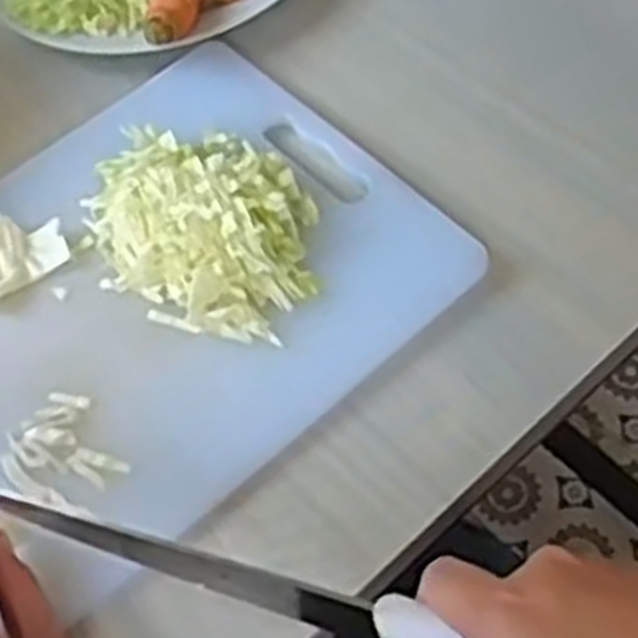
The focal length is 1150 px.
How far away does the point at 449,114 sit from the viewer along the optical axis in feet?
2.054

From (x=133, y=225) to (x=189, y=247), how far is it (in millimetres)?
36

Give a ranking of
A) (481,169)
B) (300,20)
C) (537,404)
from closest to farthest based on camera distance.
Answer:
(537,404) < (481,169) < (300,20)

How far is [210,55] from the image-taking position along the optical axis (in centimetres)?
64.8

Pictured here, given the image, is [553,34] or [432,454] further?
[553,34]

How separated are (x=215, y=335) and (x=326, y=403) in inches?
2.46

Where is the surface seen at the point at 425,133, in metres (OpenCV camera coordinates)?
(0.058, -0.100, 0.620)

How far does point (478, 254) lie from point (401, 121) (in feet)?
0.350

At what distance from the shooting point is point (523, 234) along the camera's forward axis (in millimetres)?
579

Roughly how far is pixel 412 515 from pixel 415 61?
11.00 inches

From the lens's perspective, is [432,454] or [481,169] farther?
[481,169]

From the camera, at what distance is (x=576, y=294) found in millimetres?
562

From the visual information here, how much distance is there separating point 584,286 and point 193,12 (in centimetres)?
26.2

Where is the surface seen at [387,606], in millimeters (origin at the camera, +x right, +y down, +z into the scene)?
(24, 102, 414)

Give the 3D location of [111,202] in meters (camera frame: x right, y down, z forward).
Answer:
(-0.105, -0.059, 0.589)

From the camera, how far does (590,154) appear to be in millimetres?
599

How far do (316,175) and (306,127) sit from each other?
0.030m

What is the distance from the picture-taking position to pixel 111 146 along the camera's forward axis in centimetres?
61.0

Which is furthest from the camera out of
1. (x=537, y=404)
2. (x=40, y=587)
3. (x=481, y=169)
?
(x=481, y=169)

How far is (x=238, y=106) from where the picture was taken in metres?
0.631

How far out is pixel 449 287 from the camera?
21.80 inches

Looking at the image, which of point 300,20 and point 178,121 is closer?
point 178,121

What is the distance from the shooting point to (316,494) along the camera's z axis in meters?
0.517
